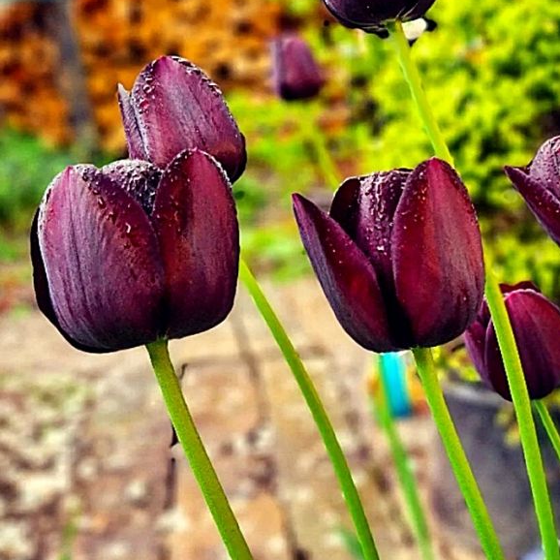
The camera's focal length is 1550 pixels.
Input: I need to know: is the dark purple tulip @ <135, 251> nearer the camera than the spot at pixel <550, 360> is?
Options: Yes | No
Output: Yes
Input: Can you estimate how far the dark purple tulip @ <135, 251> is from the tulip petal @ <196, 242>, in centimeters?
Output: 1.8 cm.
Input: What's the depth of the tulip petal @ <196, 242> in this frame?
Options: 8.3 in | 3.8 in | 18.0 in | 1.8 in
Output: 18.0 in
